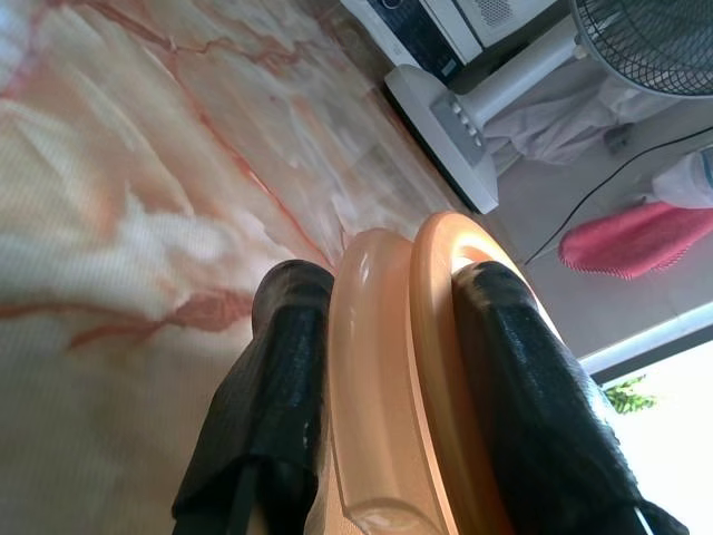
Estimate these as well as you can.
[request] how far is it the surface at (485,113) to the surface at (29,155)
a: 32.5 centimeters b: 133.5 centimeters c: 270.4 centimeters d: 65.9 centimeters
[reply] d
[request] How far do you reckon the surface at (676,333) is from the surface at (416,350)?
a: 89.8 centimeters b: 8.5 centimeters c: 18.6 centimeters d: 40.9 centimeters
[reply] a
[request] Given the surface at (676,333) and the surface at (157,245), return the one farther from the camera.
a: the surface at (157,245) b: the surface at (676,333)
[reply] b
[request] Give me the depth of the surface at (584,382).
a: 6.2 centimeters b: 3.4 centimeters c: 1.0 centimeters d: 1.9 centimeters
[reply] a
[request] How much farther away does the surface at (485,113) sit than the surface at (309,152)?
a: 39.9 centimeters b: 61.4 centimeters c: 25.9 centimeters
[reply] a
